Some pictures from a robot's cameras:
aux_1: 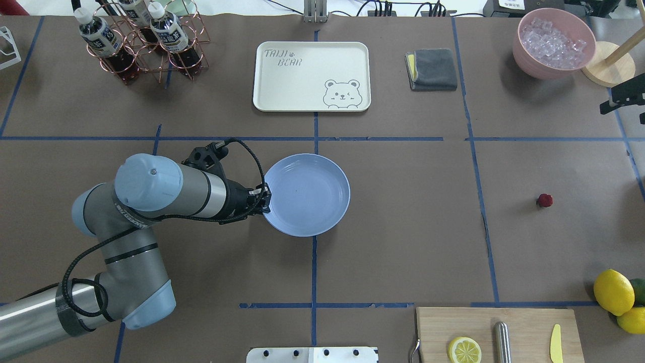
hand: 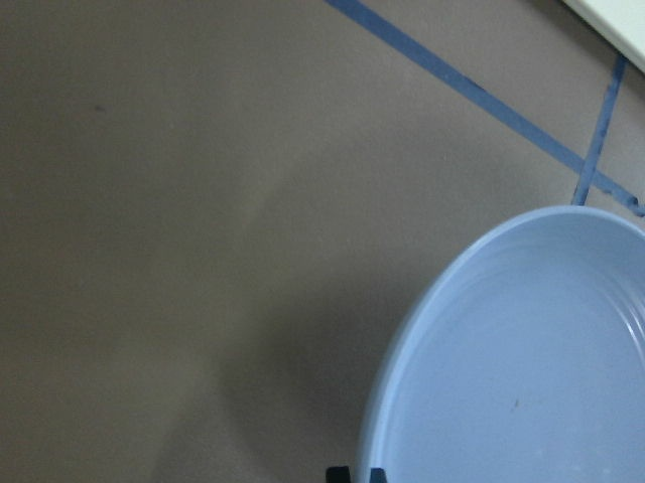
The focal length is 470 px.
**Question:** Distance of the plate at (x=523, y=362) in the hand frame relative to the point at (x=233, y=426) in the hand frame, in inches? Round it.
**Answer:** 5 inches

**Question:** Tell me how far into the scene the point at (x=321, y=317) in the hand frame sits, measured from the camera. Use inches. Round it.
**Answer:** 8 inches

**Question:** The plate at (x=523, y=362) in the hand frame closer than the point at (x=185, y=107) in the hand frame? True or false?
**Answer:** False

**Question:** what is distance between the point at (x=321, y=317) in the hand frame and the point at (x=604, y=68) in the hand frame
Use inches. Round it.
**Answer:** 9 inches

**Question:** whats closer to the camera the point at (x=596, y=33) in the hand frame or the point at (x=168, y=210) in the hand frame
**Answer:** The point at (x=168, y=210) in the hand frame

